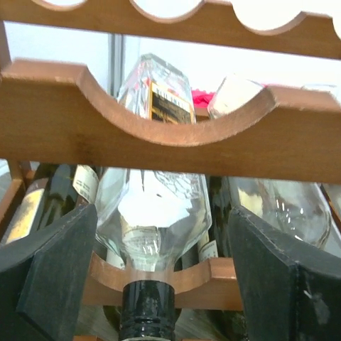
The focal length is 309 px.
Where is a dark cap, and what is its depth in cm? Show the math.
Position in the image: (146, 319)
Opposite edges: (122, 310), (175, 310)
Size in the image = 175 - 122 = 53 px
Actual size ≈ 2.8 cm
Distance = focal length * actual size / size in the image = 309 * 2.8 / 53 = 16.3 cm
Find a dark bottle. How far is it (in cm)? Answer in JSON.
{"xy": [46, 199], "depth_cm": 30.4}
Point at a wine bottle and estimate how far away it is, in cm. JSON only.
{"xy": [153, 191], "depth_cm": 19.6}
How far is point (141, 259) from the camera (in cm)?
18.0
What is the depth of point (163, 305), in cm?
15.8
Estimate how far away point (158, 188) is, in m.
0.199
